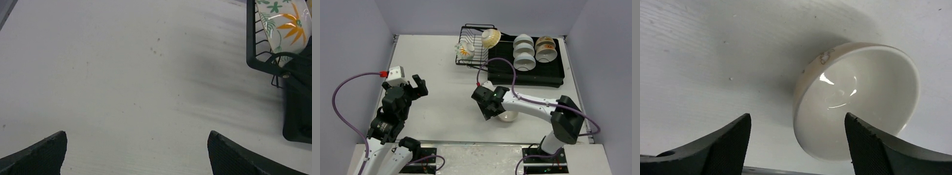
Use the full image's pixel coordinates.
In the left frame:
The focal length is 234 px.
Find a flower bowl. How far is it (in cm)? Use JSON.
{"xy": [281, 24], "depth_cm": 30.9}
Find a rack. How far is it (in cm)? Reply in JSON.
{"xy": [249, 36], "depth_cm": 33.9}
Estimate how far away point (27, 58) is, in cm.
43.0
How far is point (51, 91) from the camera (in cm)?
41.2
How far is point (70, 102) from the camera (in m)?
0.41
